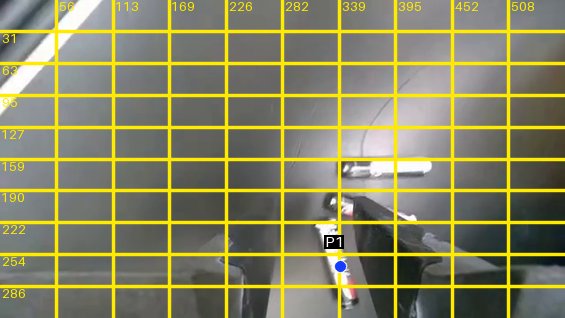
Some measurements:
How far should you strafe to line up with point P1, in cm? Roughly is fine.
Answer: Right by 2 centimetres
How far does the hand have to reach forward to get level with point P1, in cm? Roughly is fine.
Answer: 2 centimetres
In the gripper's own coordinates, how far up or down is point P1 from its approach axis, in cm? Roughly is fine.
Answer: Down by 4 centimetres
